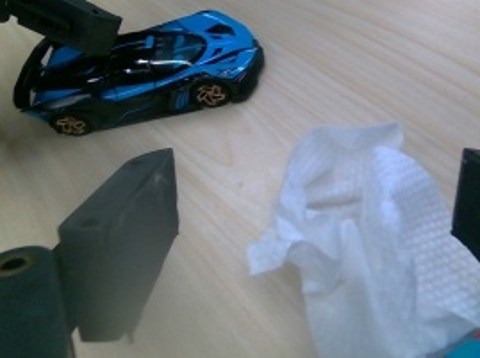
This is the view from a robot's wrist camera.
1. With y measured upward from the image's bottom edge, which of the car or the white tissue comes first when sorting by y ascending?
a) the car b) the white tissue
b
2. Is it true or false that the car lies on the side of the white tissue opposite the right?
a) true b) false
a
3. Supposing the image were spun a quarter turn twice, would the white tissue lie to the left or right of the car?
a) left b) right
a
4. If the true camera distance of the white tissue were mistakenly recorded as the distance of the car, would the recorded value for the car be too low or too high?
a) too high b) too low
b
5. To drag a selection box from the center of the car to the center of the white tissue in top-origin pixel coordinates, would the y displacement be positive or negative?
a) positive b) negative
a
